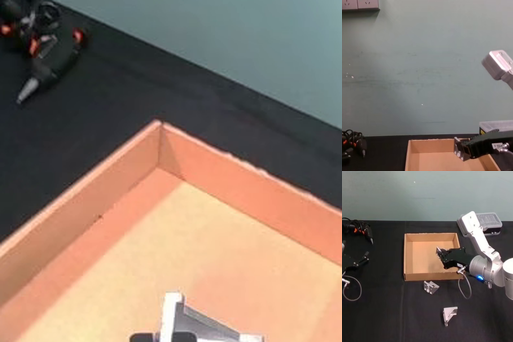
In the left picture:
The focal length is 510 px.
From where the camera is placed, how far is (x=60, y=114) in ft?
1.37

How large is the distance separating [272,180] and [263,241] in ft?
0.14

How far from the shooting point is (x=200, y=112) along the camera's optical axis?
43.5 centimetres

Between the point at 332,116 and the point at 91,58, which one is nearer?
the point at 91,58

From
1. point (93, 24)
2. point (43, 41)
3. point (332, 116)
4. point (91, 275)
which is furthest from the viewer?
point (332, 116)

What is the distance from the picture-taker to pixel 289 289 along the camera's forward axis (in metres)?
0.31

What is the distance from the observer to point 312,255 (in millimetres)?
336

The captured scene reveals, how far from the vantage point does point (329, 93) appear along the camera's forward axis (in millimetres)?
737

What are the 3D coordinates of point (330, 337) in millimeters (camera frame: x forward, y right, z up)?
(294, 89, -94)

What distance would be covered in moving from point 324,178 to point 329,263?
8.1 cm

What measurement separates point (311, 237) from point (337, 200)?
57 millimetres

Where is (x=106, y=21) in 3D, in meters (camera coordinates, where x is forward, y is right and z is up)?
(0.933, -0.118, 0.276)

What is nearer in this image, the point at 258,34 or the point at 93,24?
the point at 93,24

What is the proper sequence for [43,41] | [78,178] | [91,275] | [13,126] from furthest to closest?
1. [43,41]
2. [13,126]
3. [78,178]
4. [91,275]

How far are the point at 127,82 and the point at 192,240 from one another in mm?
184

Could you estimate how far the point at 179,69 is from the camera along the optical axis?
0.48 m

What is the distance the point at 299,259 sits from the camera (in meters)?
0.33

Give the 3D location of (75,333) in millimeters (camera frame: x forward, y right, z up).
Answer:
(276, -52, -89)

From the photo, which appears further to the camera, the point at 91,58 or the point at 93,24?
the point at 93,24

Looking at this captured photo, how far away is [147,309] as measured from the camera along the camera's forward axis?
11.51 inches

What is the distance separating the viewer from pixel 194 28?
0.82 meters

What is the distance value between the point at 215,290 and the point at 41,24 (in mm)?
288

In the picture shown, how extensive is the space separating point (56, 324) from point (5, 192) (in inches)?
4.42
